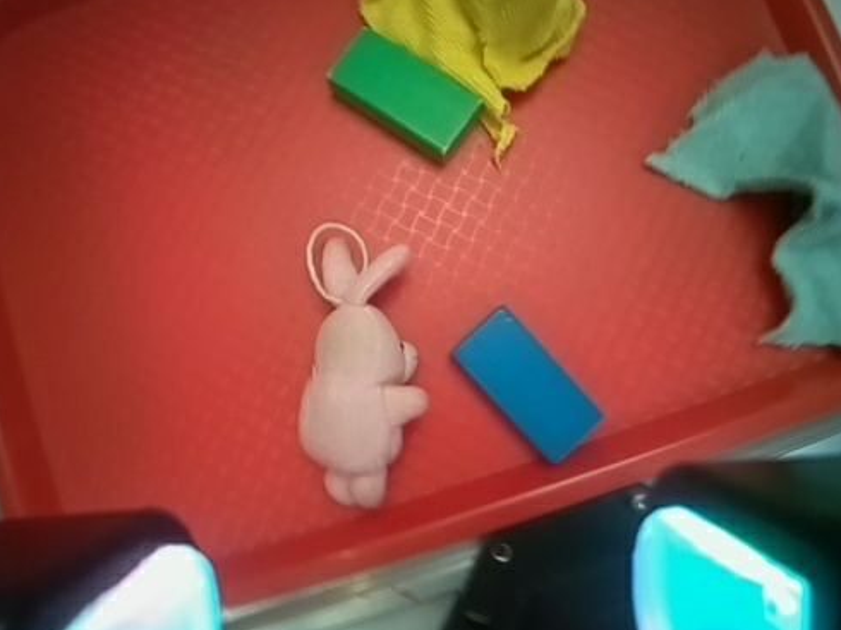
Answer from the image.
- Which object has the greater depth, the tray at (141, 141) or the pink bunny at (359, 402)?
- the tray
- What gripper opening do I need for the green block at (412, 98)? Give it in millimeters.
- 29 millimeters
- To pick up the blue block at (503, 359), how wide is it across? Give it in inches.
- 1.1 inches
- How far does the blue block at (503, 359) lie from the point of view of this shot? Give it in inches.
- 8.8 inches
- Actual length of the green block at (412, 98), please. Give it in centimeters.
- 5.9 centimeters
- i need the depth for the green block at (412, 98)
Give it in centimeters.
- 22.7 centimeters
